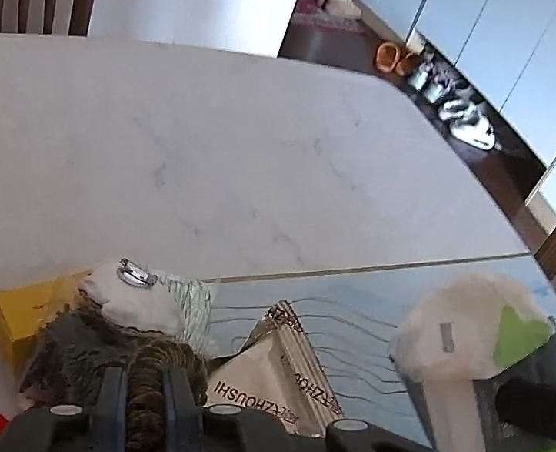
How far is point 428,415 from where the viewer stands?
0.786 feet

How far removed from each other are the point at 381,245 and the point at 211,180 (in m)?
0.14

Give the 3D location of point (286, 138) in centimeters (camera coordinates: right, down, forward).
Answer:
(0.9, -7.8, 51.0)

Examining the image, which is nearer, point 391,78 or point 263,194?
point 263,194

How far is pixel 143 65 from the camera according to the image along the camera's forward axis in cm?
51.8

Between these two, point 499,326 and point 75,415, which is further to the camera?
point 499,326

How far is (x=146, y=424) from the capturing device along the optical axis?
0.409ft

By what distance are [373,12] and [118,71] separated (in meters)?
2.72

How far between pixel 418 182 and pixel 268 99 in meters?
0.16

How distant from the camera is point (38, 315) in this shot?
0.27m

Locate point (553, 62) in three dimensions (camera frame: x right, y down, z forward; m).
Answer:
(1.113, -0.624, 2.016)

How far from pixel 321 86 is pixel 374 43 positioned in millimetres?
2408

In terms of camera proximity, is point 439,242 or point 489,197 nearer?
point 439,242

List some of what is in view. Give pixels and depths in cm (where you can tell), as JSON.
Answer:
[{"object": "brown bead bracelet", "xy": [148, 425]}, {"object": "metal ring", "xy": [135, 276]}, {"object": "printed packet", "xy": [281, 386], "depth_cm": 28.2}, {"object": "yellow box", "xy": [27, 325], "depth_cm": 26.0}, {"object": "marble table", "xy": [73, 132], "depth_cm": 42.0}]

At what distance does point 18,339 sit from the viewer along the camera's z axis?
0.25m

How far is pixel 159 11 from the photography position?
126.9 centimetres

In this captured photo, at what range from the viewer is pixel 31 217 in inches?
13.76

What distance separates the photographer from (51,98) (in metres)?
0.44
